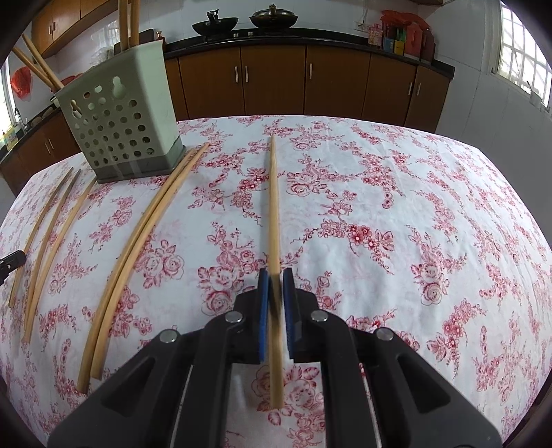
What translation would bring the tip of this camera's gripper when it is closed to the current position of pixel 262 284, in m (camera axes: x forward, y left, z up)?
(-0.025, 0.007, 0.007)

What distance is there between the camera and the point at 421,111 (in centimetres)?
114.0

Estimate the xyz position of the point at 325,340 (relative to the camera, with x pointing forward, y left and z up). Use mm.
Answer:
(66, -18, -41)

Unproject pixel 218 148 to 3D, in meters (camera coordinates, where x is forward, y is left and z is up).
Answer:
(0.233, 0.067, 0.091)

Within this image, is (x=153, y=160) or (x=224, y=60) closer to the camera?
(x=153, y=160)

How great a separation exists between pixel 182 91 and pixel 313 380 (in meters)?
1.430

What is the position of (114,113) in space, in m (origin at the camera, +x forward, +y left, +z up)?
(0.138, 0.154, 0.108)

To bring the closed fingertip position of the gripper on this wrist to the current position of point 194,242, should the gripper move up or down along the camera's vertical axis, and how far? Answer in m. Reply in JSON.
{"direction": "up", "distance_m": 0.024}

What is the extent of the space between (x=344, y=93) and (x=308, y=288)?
4.538ft

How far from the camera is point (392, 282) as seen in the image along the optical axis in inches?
4.89

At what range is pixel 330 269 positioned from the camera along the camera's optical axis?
0.133 metres

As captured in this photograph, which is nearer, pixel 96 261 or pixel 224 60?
pixel 96 261

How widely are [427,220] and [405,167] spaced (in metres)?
0.088

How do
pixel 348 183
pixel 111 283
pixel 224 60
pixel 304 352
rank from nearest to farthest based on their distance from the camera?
pixel 304 352 < pixel 111 283 < pixel 348 183 < pixel 224 60

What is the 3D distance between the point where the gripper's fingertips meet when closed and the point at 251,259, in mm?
24

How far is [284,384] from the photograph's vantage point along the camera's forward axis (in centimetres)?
8.8

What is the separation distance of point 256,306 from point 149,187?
0.580 ft

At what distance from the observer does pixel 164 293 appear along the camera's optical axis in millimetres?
120

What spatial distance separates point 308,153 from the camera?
0.732 ft

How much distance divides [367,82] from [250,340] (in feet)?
4.865

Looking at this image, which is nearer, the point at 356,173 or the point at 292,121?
the point at 356,173

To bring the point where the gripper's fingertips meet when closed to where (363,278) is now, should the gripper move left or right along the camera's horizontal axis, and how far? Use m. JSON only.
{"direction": "right", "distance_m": 0.057}

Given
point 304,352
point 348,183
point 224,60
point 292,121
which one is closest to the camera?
point 304,352

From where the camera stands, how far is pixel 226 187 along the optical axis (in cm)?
18.7

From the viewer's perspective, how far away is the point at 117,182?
201mm

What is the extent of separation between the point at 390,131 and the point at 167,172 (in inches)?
13.06

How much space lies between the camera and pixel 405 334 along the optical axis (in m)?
0.100
